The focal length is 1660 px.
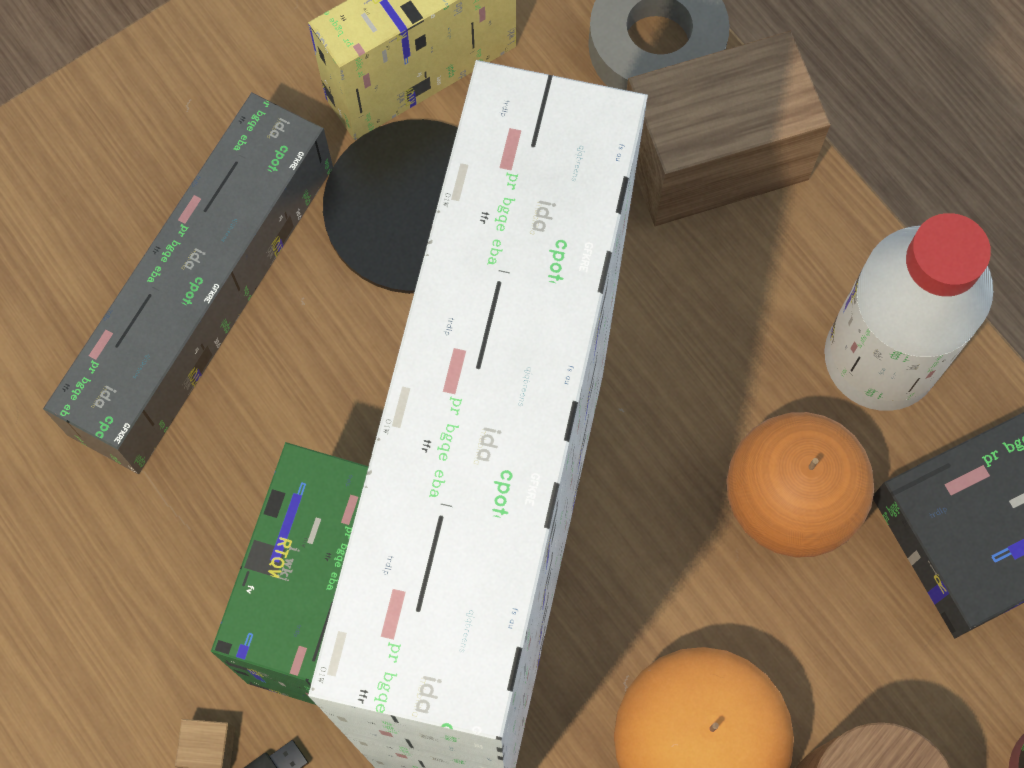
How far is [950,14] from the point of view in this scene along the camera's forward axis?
1.745 metres

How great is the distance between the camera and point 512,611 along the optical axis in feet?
1.482

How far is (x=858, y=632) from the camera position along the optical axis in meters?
0.726

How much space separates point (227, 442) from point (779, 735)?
0.914 feet

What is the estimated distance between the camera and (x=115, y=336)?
72.3cm

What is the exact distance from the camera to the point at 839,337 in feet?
2.400

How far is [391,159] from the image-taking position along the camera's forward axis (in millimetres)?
792

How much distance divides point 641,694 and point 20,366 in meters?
0.325

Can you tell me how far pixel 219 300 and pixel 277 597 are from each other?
6.31 inches

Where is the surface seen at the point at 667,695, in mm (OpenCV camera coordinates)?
(62, 124, 657)

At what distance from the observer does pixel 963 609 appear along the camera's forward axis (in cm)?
70.1

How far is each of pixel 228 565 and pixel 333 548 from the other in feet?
0.361

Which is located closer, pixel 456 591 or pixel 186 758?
pixel 456 591

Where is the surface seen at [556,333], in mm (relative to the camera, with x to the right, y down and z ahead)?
(13, -15, 477)

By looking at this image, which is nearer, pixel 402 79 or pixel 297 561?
pixel 297 561

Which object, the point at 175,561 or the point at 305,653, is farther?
the point at 175,561

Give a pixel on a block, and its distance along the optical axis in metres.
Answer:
[727,128], 0.736 metres

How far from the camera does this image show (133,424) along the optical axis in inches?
28.02
